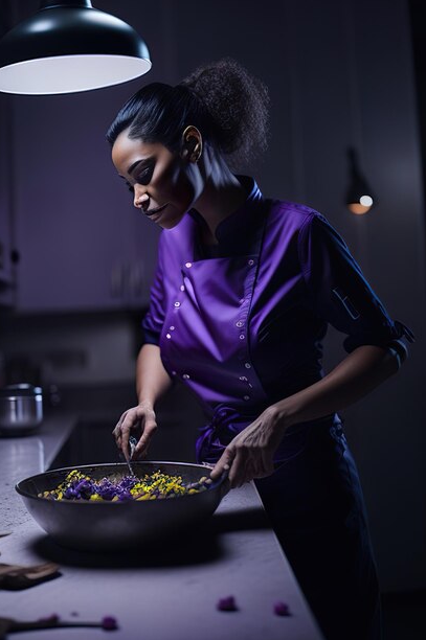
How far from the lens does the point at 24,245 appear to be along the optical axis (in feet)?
9.56

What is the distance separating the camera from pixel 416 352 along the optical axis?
2883 millimetres

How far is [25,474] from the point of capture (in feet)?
4.99

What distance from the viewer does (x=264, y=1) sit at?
9.64 ft

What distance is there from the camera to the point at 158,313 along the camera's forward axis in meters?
1.54

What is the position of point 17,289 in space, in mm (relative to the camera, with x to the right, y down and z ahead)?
(-813, -128, 2902)

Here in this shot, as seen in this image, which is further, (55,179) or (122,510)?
(55,179)

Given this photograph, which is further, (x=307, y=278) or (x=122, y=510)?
(x=307, y=278)

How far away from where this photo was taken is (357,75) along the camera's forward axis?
116 inches

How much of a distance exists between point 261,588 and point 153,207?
711 millimetres

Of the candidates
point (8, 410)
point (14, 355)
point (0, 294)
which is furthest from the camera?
point (14, 355)

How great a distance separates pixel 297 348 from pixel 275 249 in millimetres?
189

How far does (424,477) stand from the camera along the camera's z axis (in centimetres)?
287

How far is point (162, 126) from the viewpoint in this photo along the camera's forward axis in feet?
4.01

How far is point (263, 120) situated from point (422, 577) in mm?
2122

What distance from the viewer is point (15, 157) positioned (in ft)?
9.51

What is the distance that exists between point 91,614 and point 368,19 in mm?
2876

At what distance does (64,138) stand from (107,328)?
903 millimetres

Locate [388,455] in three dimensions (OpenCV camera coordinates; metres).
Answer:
(0.72, 0.55, 2.86)

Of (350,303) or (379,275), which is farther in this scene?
(379,275)

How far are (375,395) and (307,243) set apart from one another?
1747 mm

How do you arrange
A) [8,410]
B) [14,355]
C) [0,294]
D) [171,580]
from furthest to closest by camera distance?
[14,355]
[0,294]
[8,410]
[171,580]

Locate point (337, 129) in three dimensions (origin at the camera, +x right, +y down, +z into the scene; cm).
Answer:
(52, -80, 293)
